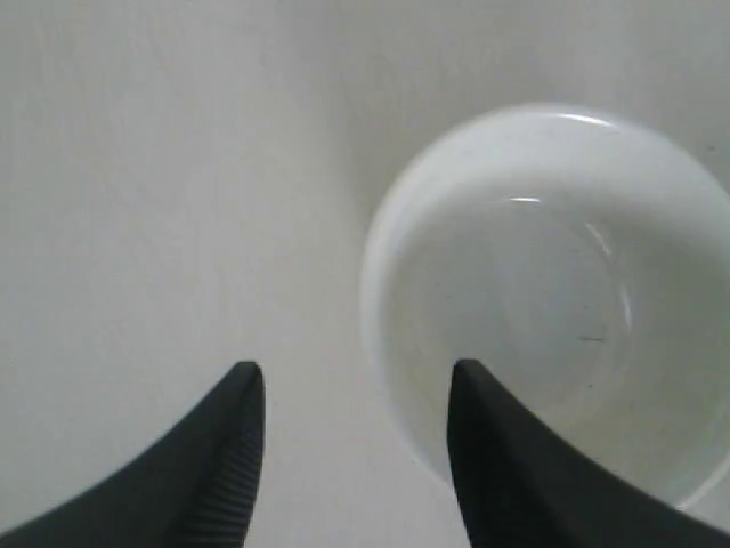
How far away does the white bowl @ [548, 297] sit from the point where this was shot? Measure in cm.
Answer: 21.1
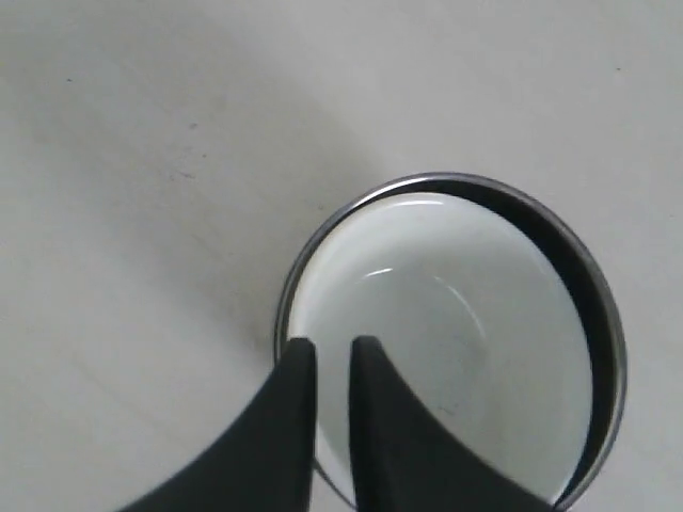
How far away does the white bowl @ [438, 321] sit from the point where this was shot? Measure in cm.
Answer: 24.6
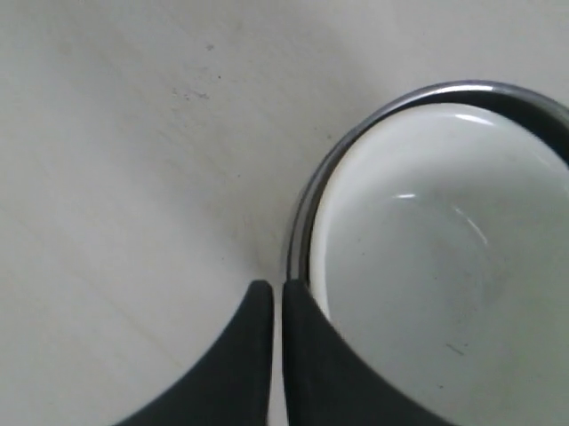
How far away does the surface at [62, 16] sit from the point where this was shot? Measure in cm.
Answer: 22.2
